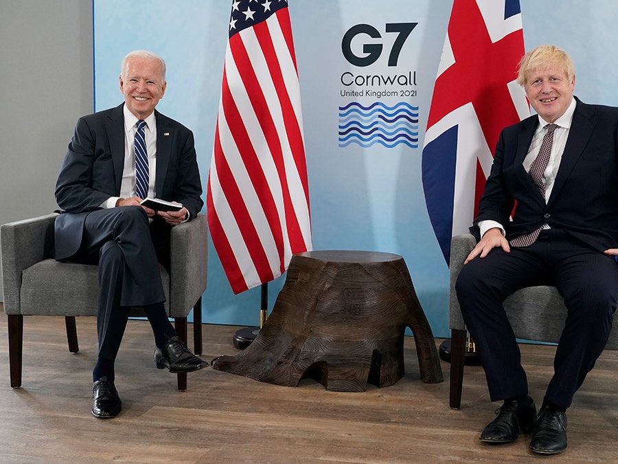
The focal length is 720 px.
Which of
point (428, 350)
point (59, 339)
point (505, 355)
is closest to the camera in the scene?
point (505, 355)

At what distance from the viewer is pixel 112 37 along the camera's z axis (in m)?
4.08

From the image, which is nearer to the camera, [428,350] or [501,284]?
[501,284]

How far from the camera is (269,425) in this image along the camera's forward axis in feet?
8.31

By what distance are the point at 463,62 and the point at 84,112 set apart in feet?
7.41

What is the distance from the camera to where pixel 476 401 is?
2.80m

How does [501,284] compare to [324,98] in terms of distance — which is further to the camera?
[324,98]

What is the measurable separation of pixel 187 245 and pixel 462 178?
125cm

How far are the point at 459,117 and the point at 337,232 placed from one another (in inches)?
39.5

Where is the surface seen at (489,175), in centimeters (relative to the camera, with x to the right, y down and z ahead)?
(74, -23, 290)

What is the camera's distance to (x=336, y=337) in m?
2.96

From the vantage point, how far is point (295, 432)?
2.48m

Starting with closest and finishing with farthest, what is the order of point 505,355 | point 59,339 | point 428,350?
point 505,355, point 428,350, point 59,339

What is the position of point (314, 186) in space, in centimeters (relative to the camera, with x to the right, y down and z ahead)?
(3, -25, 391)

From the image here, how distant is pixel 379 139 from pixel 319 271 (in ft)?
3.55

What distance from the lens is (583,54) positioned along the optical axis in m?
3.50

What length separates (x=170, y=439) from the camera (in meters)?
2.41

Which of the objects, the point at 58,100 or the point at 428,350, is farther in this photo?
the point at 58,100

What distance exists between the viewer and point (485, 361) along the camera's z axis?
8.17ft

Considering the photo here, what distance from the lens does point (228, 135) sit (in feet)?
11.5

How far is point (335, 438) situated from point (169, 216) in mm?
1141

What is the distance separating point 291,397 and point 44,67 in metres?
2.62

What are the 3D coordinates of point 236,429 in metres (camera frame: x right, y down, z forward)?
(-0.25, 0.68, 2.49)
